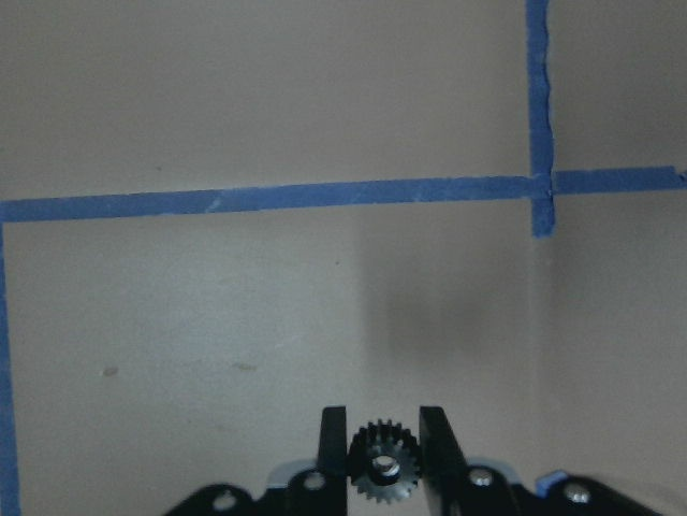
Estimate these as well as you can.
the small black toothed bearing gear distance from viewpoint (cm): 15
